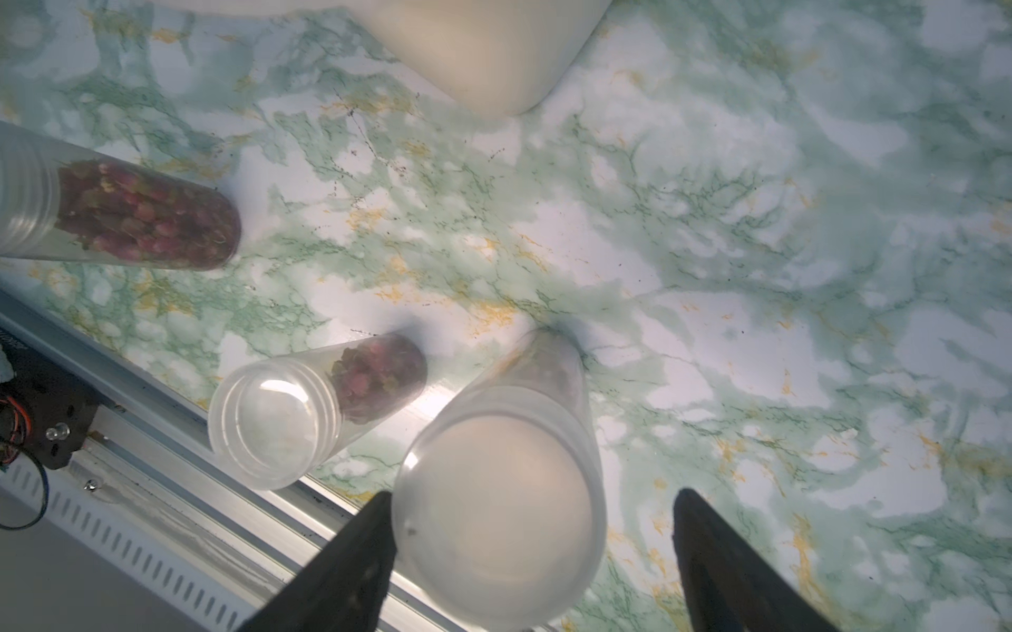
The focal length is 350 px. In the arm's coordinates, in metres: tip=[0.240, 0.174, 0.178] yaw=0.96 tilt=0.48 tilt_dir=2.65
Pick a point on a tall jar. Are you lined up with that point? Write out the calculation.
Tall jar: pixel (184, 216)
Going straight down, the gripper lands at: (527, 510)
Gap right in the picture ≈ -0.243 m
Gap up in the picture ≈ 0.110 m
Picture right, in the arm's axes = (cos(yaw), sin(yaw)) = (cos(0.96), sin(0.96)) = (0.574, 0.819)
Picture up, in the arm's axes = (-sin(yaw), cos(yaw)) = (-0.819, 0.574)
Move = gap right * picture right + gap up * picture up = -0.243 * (0.574, 0.819) + 0.110 * (-0.819, 0.574) = (-0.230, -0.136) m
Goal = tip + move = (0.240, 0.174) + (-0.230, -0.136) = (0.010, 0.038) m
Distance to move = sqrt((-0.230)^2 + (-0.136)^2) = 0.267 m
Lined up (within 0.02 m)? 0.267 >= 0.02, so no
